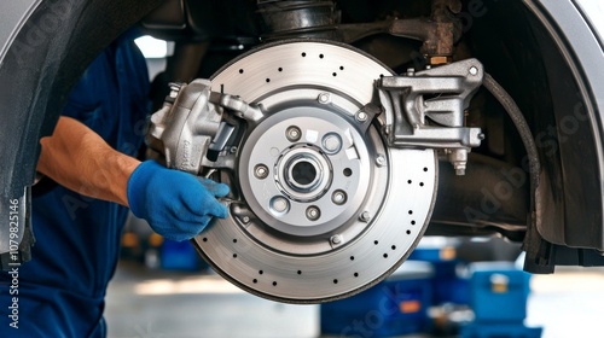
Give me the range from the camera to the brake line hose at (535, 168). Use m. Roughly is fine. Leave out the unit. 1.9
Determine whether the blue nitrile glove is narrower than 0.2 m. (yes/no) yes
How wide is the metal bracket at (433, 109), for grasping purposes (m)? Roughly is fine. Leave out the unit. 0.1
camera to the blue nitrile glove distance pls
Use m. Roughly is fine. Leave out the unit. 1.8
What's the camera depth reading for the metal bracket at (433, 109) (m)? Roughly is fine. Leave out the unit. 1.9
